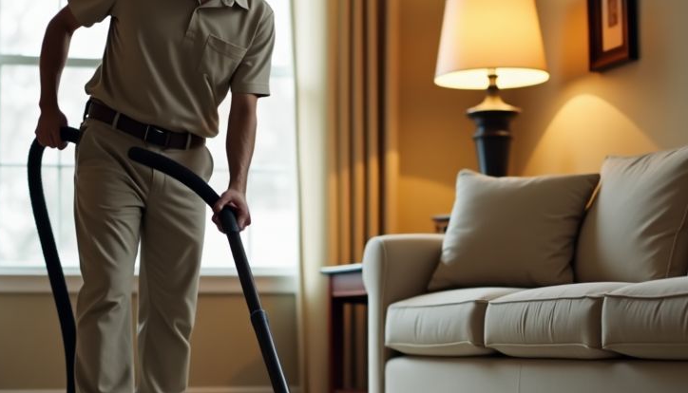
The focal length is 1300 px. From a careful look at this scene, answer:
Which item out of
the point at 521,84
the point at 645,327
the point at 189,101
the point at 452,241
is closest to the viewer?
the point at 645,327

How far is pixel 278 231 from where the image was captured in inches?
219

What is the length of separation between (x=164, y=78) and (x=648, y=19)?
209cm

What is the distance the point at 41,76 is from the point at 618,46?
2.36 m

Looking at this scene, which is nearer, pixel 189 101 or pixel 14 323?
pixel 189 101

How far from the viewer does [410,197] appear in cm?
565

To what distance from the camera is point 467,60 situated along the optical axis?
4.90 metres

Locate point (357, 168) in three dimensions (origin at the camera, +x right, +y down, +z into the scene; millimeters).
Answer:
(58, -117, 5430)

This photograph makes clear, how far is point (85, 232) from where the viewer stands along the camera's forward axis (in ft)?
10.4

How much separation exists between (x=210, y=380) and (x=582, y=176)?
2065 mm

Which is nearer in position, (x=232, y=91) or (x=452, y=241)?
(x=232, y=91)

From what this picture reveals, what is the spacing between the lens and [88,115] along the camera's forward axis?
3.23 m

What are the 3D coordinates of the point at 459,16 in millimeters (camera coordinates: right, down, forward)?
(442, -689, 4959)

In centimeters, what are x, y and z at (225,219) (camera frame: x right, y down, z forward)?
(-27, 5, 293)

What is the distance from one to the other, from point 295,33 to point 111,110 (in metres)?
2.33

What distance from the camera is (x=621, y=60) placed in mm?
4704

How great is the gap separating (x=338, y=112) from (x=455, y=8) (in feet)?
2.41

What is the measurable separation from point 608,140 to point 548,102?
0.54 m

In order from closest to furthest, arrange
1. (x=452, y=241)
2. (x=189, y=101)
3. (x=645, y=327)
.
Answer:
(x=645, y=327) < (x=189, y=101) < (x=452, y=241)

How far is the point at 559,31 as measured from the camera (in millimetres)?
5230

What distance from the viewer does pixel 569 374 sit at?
9.91ft

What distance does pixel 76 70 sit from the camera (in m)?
5.41

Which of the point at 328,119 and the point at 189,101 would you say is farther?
the point at 328,119
